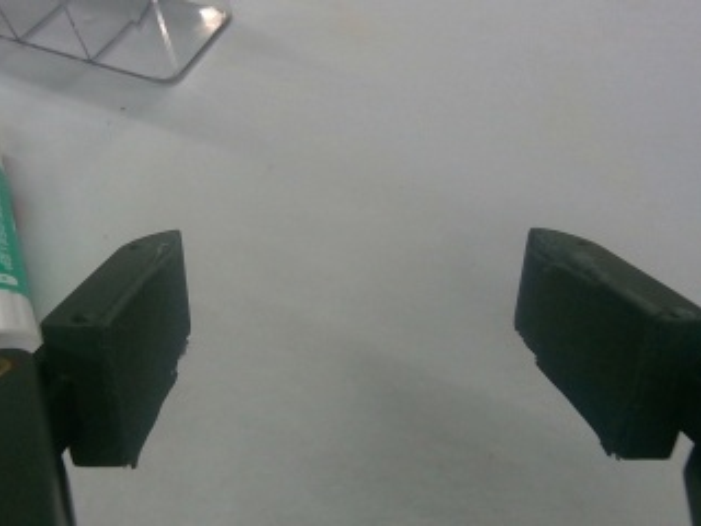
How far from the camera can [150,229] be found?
0.538ft

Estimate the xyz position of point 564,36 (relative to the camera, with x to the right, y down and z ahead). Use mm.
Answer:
(100, -106, 229)

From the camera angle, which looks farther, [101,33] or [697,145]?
[101,33]

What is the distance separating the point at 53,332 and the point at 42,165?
0.486 ft

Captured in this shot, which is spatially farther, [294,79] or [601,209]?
[294,79]

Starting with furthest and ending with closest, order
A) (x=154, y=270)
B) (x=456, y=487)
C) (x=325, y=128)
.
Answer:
1. (x=325, y=128)
2. (x=456, y=487)
3. (x=154, y=270)

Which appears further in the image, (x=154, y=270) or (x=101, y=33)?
(x=101, y=33)

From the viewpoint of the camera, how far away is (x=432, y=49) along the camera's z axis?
0.22 m

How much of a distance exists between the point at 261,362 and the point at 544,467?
0.272 ft

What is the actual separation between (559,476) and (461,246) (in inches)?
2.92

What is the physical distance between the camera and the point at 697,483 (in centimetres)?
7.1

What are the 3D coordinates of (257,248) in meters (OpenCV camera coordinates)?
(-0.032, -0.005, 0.161)

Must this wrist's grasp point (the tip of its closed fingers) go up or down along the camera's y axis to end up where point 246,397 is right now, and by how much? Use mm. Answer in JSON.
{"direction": "down", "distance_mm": 30}

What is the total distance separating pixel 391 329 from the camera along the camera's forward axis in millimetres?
148

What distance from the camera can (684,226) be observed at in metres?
0.17

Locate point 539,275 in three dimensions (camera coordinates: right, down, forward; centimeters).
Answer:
(3.7, 0.2, 9.6)

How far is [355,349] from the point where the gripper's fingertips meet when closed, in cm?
3.6

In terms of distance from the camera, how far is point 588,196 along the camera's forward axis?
18.0 cm

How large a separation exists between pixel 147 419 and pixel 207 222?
0.335 feet

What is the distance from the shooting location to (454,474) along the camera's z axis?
0.13m

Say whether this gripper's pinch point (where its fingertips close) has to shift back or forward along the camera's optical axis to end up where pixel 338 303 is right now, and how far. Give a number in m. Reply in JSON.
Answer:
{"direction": "forward", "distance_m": 0.039}

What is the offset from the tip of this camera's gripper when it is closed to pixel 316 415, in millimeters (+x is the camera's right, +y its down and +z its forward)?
(-11, 34, 21)

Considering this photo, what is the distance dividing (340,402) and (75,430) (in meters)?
0.08

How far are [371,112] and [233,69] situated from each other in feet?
0.22

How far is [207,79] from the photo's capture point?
205 millimetres

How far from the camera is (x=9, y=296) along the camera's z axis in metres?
0.13

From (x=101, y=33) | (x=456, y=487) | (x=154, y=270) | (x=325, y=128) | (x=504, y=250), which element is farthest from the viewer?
(x=101, y=33)
